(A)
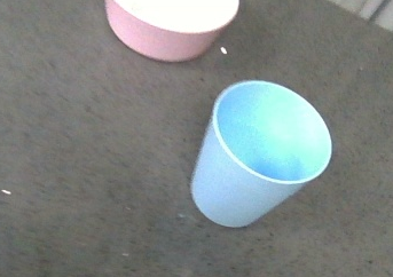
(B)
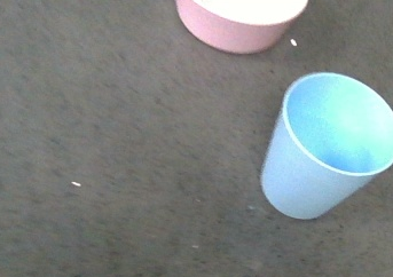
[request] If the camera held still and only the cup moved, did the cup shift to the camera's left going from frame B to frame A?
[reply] Yes
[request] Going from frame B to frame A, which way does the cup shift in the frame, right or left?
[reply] Left
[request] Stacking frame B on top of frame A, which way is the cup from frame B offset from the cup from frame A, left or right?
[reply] Right
